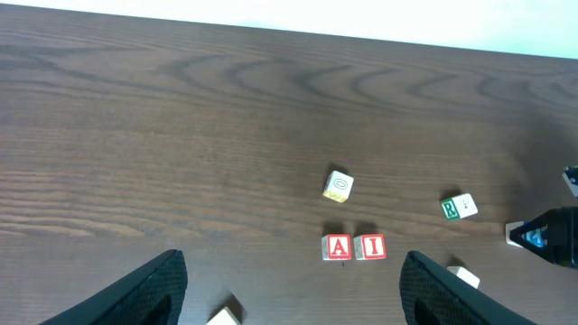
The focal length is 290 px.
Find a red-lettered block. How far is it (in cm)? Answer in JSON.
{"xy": [336, 243], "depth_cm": 36.6}
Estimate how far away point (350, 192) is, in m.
0.425
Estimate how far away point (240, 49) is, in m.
0.485
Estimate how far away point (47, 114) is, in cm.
40.1
